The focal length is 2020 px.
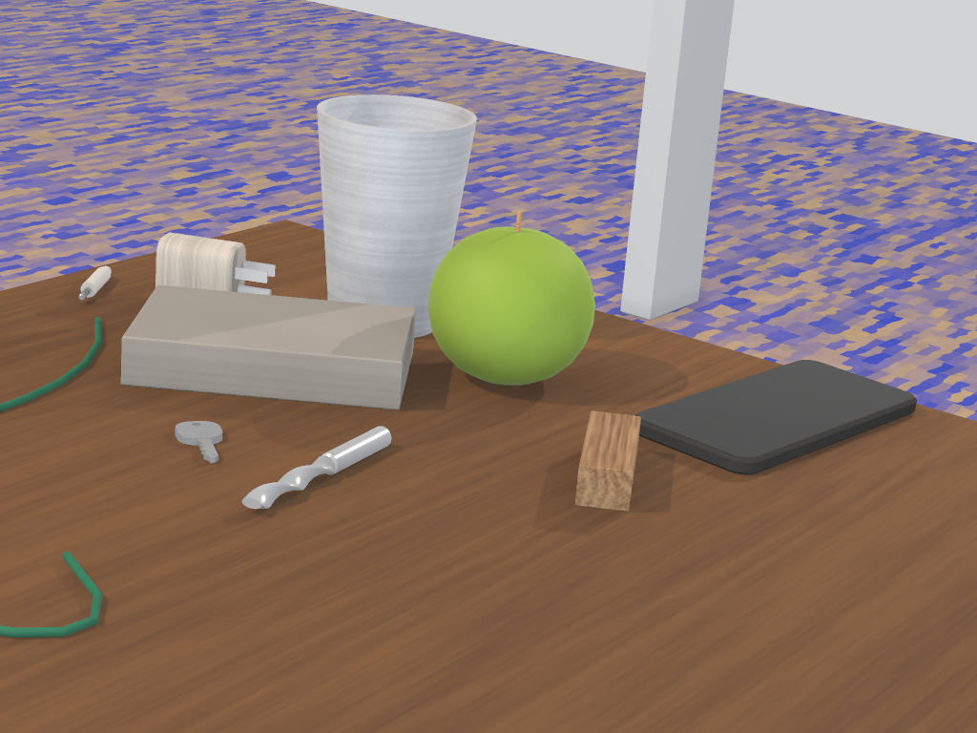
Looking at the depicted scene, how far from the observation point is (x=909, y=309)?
3986 millimetres

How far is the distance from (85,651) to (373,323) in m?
0.33

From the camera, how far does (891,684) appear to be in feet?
2.43

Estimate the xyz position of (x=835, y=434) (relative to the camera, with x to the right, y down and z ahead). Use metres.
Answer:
(0.166, 0.033, 0.966)

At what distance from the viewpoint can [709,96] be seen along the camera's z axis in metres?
3.74

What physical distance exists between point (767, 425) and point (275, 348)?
0.24 m

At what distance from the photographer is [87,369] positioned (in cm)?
98.4

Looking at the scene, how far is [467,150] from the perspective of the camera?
1.04 meters

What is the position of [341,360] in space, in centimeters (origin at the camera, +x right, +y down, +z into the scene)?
(-7.0, -0.3, 95.8)

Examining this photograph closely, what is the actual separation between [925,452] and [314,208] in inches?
135.48

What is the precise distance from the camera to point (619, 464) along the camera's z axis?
872mm

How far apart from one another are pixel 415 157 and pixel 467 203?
11.375ft

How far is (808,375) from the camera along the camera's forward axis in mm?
1037

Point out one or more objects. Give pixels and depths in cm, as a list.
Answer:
- charger [208,264]: 106.9 cm
- plug [94,282]: 108.9 cm

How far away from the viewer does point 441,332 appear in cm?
99.1

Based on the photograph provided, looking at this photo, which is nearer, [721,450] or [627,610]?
[627,610]

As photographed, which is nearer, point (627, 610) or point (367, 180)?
point (627, 610)

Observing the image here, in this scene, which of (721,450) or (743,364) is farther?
(743,364)
